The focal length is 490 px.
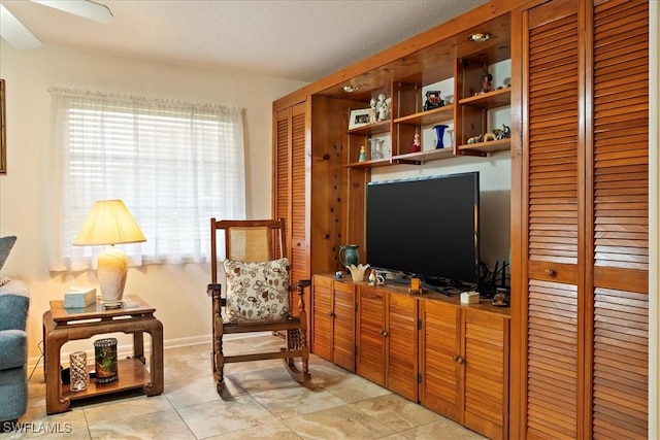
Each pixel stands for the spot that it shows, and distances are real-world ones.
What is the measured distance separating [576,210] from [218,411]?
2.11 meters

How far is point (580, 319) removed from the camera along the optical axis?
2025mm

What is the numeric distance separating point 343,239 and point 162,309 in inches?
63.4

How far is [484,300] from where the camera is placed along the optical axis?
2.70 m

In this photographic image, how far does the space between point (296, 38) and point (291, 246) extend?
1722mm

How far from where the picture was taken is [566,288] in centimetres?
208

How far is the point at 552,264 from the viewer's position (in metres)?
2.15

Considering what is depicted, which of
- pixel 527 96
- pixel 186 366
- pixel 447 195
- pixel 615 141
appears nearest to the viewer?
pixel 615 141

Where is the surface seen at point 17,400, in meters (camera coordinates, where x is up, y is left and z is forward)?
(-0.92, 1.59, 2.51)

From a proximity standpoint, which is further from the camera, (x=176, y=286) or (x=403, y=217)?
(x=176, y=286)

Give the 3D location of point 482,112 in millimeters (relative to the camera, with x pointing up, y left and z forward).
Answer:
(665, -944, 3055)

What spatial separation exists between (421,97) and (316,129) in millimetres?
873

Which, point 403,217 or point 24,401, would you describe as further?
point 403,217

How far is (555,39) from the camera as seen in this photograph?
214cm

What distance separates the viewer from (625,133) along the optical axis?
187 cm

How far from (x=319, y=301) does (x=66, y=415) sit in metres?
1.82

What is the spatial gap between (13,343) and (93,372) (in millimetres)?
835

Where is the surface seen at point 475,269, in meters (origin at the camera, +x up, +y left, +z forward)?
(-0.27, -0.81, 2.72)

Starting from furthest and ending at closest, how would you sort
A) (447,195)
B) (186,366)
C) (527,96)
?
(186,366)
(447,195)
(527,96)

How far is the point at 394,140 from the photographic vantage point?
136 inches

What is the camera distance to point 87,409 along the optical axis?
279cm

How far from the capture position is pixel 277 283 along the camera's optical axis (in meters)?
3.29

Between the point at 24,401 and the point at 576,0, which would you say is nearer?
the point at 576,0
